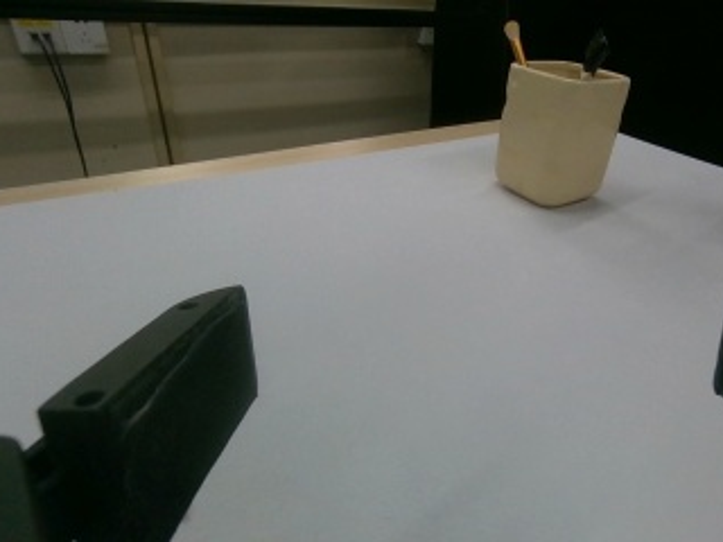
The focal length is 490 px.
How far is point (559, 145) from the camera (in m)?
0.400
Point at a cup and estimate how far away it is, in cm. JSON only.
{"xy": [563, 107], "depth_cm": 38.5}
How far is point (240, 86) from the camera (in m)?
1.432
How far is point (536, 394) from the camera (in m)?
0.243
